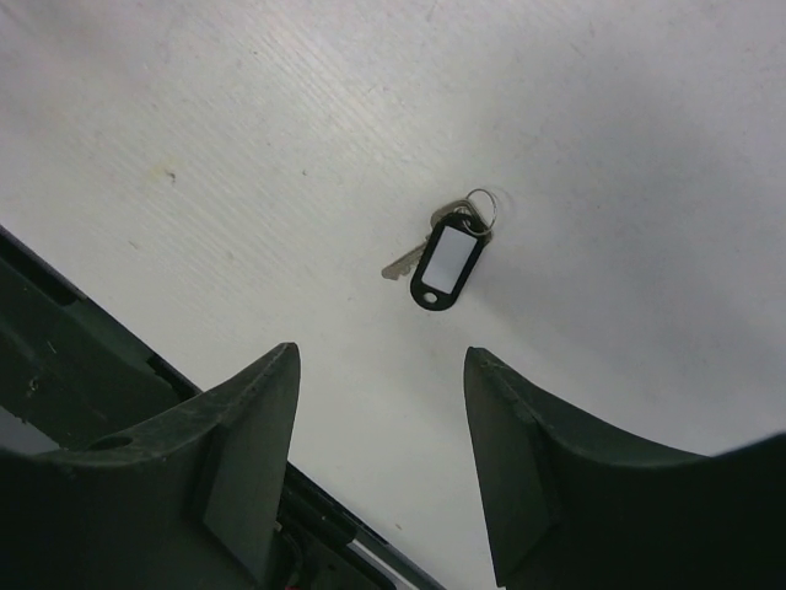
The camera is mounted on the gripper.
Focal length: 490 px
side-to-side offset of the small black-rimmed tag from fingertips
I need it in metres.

0.030 m to the right

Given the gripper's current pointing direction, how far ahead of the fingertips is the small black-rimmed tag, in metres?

0.064 m

